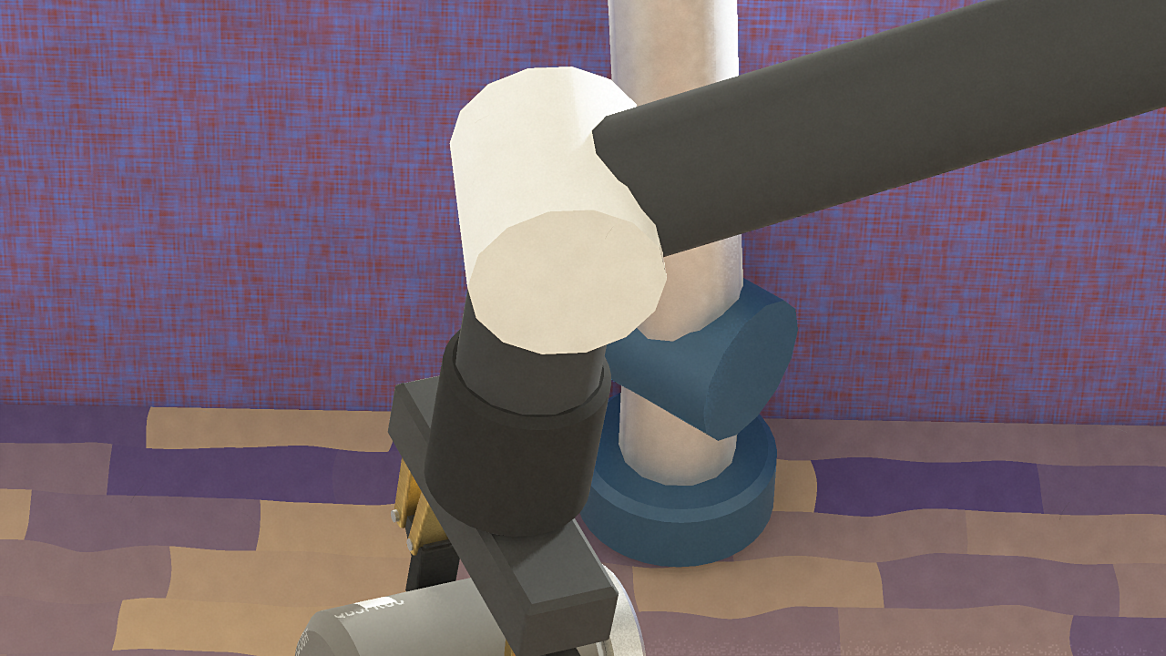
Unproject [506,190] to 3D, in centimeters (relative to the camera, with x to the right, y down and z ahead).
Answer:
(-2.5, -4.4, 171.4)

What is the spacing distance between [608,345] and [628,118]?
48.0 centimetres

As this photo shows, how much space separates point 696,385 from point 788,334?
0.187 ft

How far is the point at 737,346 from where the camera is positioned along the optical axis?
2.181 m

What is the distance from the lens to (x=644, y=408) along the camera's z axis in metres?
2.221

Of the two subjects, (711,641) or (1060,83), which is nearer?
(1060,83)

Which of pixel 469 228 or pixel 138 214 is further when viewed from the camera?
pixel 138 214

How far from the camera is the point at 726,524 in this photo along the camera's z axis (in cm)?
224.4

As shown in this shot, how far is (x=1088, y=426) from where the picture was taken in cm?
232.8

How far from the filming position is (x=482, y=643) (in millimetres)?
1864

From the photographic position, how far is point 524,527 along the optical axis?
5.924 feet

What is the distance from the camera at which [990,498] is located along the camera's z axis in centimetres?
229.4

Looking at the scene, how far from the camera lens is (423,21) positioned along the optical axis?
2.171 m

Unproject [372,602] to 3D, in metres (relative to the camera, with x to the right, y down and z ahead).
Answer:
(-0.075, 0.097, 1.876)

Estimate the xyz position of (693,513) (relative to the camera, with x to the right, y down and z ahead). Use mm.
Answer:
(47, 78, 2236)

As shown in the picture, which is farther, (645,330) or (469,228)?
(645,330)

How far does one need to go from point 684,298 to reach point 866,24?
0.135 meters

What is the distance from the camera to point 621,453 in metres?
2.259

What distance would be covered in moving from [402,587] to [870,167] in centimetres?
58.3

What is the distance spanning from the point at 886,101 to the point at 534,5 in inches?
18.84

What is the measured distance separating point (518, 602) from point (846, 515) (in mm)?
510
